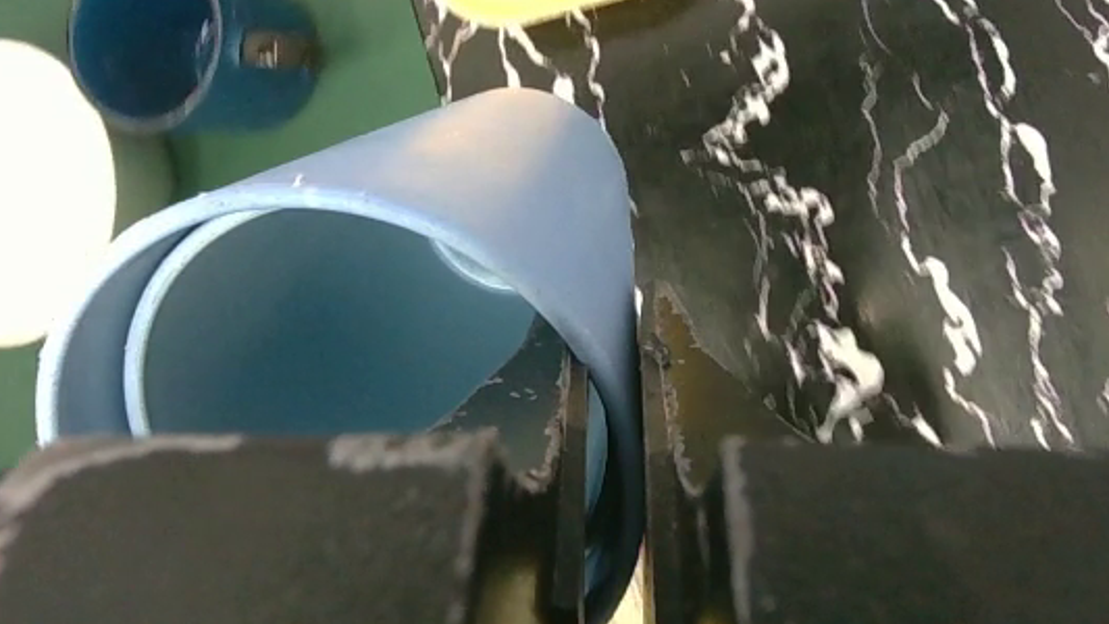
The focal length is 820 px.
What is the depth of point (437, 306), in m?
0.182
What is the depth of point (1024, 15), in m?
0.369
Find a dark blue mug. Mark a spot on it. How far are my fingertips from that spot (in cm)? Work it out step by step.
Where the fingertips would meet: pixel (616, 300), depth ≈ 14.9 cm
Dark blue mug: pixel (182, 44), depth ≈ 45.0 cm
Ahead = object depth - fingertip depth = 45.0 - 14.9 = 30.1 cm
Right of the fingertips ≈ -24.5 cm
Down from the fingertips ≈ -10.2 cm
Total distance = √(ahead² + right² + down²) = √(30.1² + (-24.5)² + (-10.2)²) = 40.1 cm
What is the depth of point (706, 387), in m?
0.094
